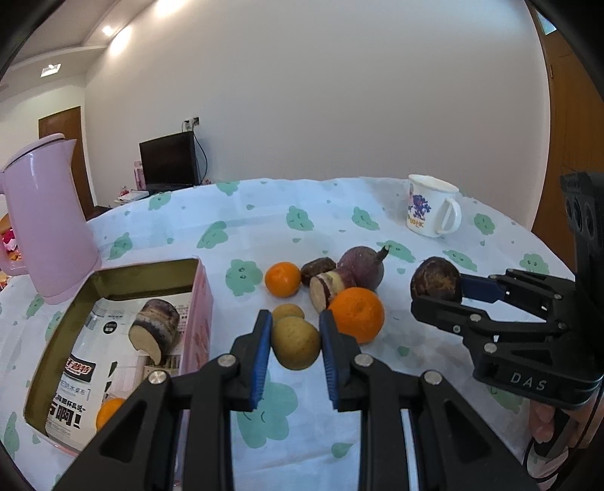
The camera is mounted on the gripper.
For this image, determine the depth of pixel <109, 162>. 215.7 cm
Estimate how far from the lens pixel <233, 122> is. 137.9 cm
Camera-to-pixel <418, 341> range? 18.1 cm
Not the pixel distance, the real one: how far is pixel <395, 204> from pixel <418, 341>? 32.9 cm
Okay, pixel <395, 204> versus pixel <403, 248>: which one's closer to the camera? pixel <403, 248>
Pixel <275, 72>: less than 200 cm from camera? yes
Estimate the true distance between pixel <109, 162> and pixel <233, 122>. 224.9 cm
